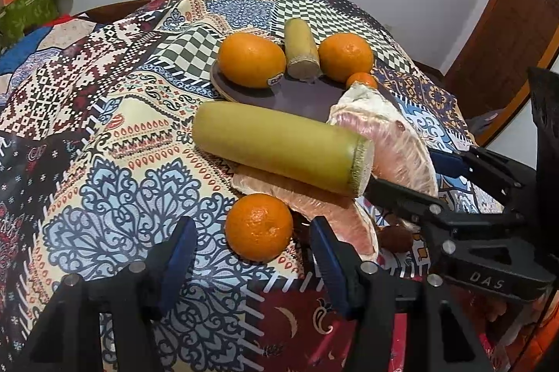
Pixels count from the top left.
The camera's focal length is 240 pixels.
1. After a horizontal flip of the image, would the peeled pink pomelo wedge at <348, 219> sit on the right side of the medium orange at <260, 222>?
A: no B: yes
A
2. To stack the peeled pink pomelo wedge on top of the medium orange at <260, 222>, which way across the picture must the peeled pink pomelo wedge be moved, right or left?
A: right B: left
B
